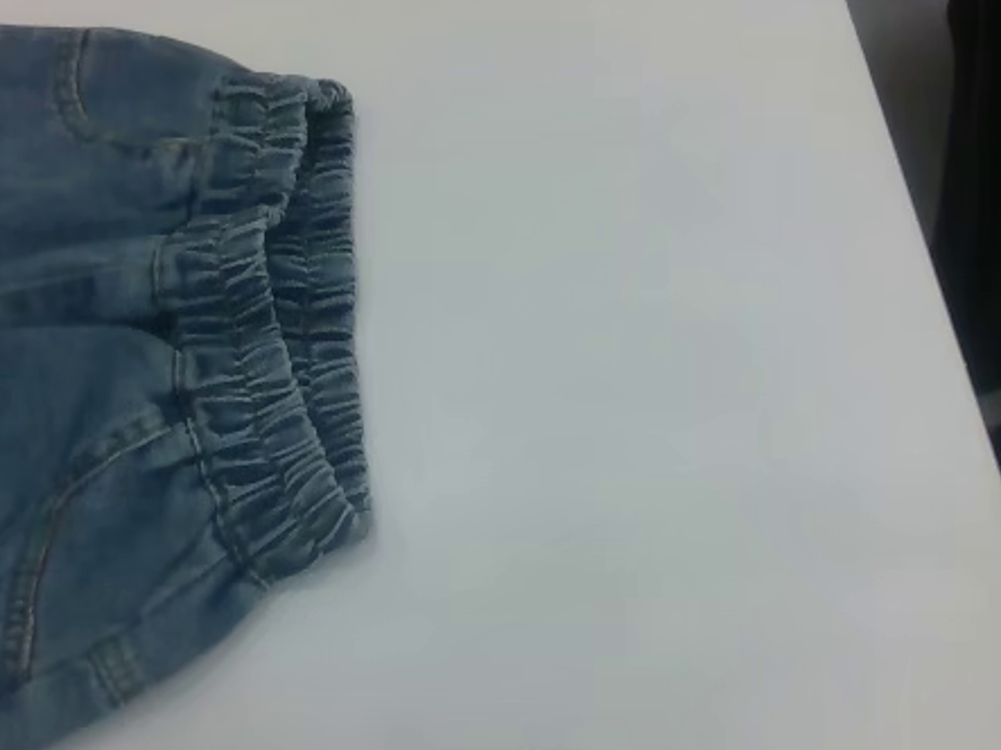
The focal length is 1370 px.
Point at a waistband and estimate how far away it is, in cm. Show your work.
Position in the image: (272, 339)
Endpoints: (174, 331), (350, 323)
Size in the image = sqrt((350 - 174)^2 + (331 - 323)^2) = 176 px
True size ≈ 6.6 cm
Depth = focal length * true size / size in the image = 1370 * 6.6 / 176 = 51.4 cm
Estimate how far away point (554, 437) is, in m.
0.504
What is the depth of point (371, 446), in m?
0.507
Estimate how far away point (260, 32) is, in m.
0.634
